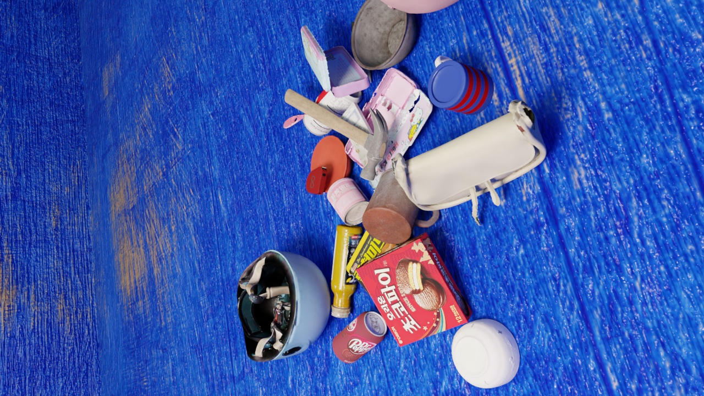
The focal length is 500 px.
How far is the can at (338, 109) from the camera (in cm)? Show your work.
Endpoints: (358, 92), (316, 135)
True size ≈ 12.6 cm
Apparent size = √((358 - 316)² + (135 - 92)²) = 60 px
Depth = focal length × true size / apparent size = 500 × 12.6 / 60 = 105.0 cm
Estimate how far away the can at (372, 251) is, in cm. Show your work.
Endpoints: (379, 240), (353, 281)
True size ≈ 8.9 cm
Apparent size = √((379 - 353)² + (281 - 240)²) = 49 px
Depth = focal length × true size / apparent size = 500 × 8.9 / 49 = 90.8 cm
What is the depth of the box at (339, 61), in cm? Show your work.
Endpoints: (301, 27), (358, 92)
True size ≈ 16.9 cm
Apparent size = √((358 - 301)² + (92 - 27)²) = 86 px
Depth = focal length × true size / apparent size = 500 × 16.9 / 86 = 98.3 cm
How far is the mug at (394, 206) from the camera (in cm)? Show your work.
Endpoints: (393, 171), (365, 229)
True size ≈ 11.2 cm
Apparent size = √((393 - 365)² + (229 - 171)²) = 64 px
Depth = focal length × true size / apparent size = 500 × 11.2 / 64 = 87.5 cm
